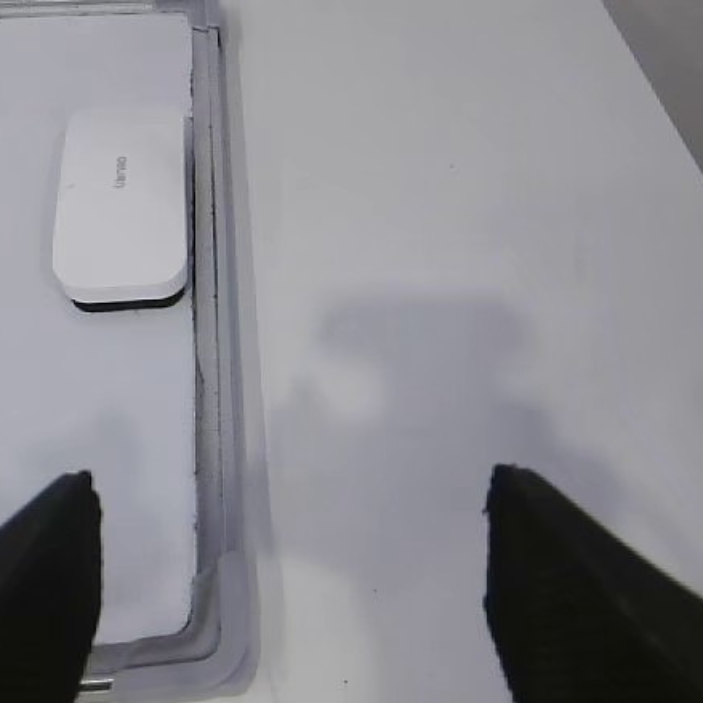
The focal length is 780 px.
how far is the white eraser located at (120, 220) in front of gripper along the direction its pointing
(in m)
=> 0.267 meters
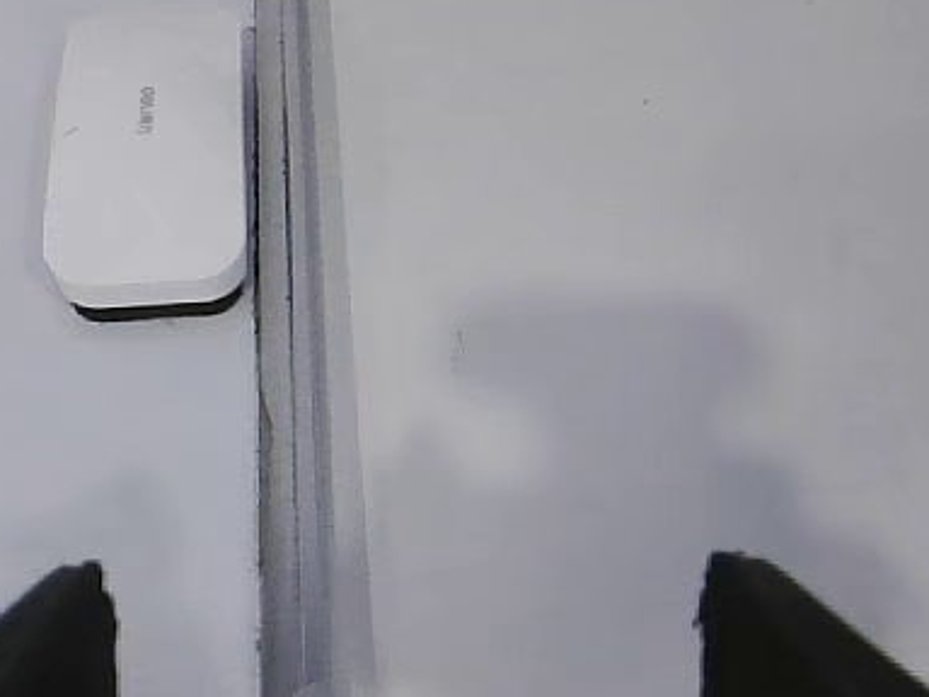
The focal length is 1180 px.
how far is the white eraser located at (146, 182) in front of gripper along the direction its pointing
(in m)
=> 0.268 meters
